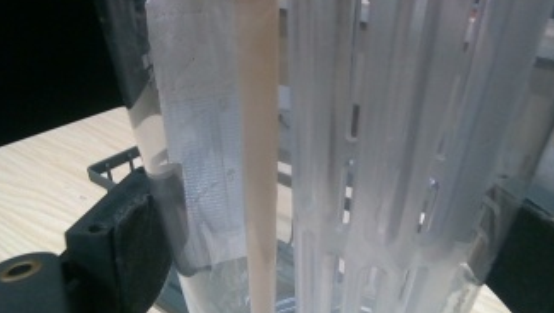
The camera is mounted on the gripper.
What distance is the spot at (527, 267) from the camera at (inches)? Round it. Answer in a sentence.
The distance between the lens and the spot at (527, 267) is 3 in.
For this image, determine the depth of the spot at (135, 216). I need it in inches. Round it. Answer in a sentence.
The distance from the camera to the spot at (135, 216) is 3 in.
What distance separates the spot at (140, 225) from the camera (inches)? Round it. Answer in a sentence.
The spot at (140, 225) appears at a camera distance of 3 in.
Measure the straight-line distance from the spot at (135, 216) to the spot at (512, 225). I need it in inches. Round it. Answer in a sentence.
The distance of the spot at (135, 216) from the spot at (512, 225) is about 3 in.
